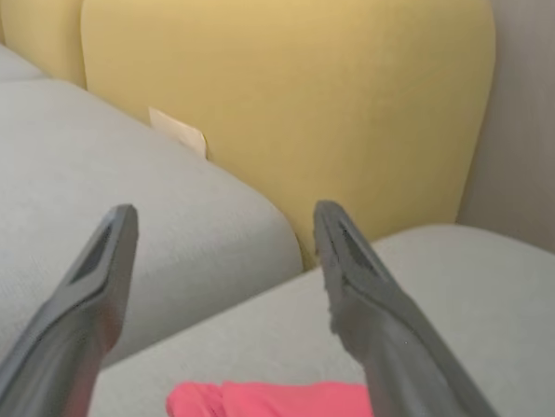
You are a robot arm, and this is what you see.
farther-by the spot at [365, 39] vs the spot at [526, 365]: 0.197 m
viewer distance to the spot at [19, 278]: 0.477 m
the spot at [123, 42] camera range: 1.101 m
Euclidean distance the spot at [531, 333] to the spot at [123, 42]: 1.055 m
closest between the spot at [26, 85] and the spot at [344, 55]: The spot at [344, 55]
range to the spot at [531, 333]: 0.424 m
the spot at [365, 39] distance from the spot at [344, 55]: 0.033 m
